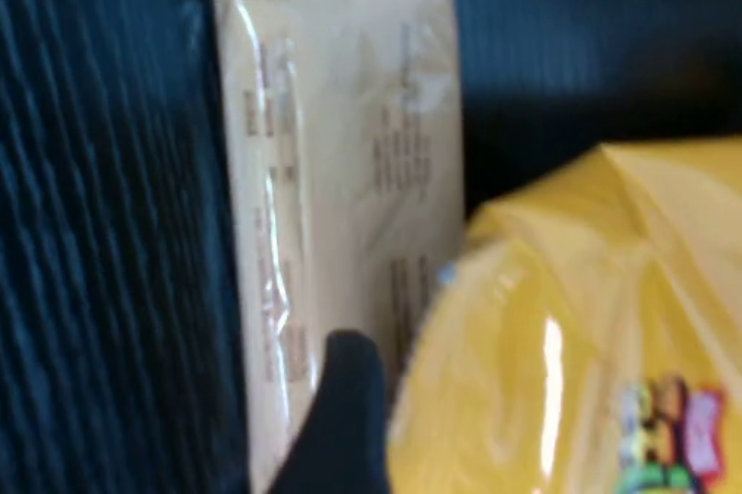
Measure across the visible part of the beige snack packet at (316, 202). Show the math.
Physical span ≈ 5.5 cm
Opposite edges: (233, 212), (463, 187)
Span in the image = √((463 - 233)² + (212 - 187)²) = 231 px
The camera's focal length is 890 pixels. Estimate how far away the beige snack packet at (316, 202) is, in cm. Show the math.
Depth = focal length × physical span / span in the image = 890 × 5.5 / 231 = 21.2 cm
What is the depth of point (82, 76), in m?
0.178
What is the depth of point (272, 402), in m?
0.203
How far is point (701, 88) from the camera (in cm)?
25.7
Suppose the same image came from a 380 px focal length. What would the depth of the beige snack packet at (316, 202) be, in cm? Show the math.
Depth = focal length × physical span / span in the image = 380 × 5.5 / 231 = 9.0 cm
